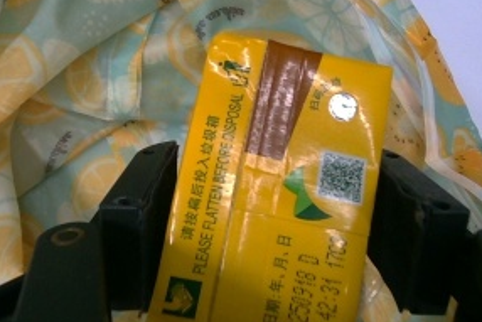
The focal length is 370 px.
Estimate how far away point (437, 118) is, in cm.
16.0
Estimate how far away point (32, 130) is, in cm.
15.9
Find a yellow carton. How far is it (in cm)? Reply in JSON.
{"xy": [257, 284], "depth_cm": 6.9}
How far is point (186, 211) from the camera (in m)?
0.066
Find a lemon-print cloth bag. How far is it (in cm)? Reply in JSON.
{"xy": [39, 53], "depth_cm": 12.9}
